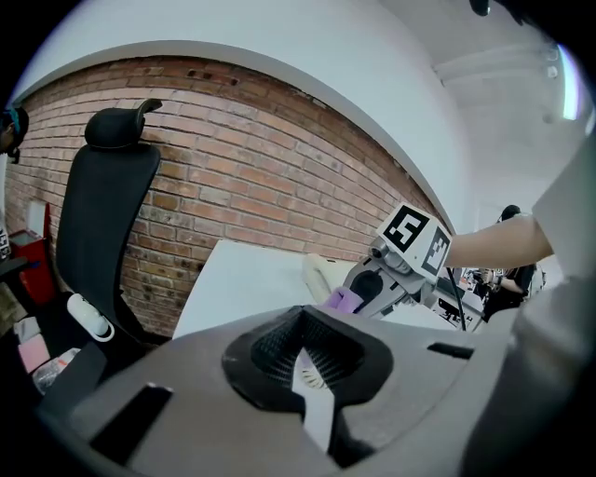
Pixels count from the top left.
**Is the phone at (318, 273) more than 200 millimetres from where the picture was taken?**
Yes

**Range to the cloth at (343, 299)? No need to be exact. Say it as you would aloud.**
One hundred seventy-two millimetres

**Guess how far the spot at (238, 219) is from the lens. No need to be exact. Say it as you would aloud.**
Five hundred twenty-five millimetres

